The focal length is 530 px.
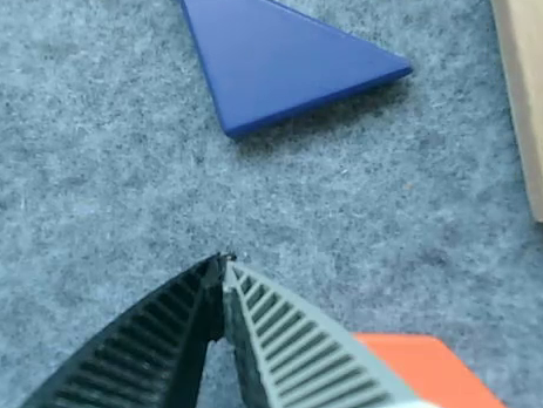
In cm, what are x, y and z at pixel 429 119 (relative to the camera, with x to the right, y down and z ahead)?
(3.8, -2.1, 12.9)

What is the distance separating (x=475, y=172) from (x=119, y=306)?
0.308ft

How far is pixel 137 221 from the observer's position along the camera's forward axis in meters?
0.135

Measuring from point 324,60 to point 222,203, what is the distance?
0.140 feet

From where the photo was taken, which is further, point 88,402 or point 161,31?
point 161,31

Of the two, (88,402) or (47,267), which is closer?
(88,402)

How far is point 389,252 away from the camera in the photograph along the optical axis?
12.9 cm

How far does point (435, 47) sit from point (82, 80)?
0.295ft

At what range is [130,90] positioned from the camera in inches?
5.36

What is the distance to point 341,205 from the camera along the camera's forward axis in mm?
131

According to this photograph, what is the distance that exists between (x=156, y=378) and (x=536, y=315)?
0.292 feet

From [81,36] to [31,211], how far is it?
0.157 feet

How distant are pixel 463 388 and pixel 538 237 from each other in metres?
0.039

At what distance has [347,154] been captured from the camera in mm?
131

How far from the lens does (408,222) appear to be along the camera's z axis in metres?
0.129

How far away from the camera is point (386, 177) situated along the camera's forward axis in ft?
0.426

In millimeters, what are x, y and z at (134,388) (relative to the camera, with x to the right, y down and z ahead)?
(-22, 29, 85)

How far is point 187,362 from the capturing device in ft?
0.316

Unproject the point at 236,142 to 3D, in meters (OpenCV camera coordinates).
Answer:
(-0.009, -0.016, 0.133)

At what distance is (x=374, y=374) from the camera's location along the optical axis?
0.086 m

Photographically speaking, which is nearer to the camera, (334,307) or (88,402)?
(88,402)
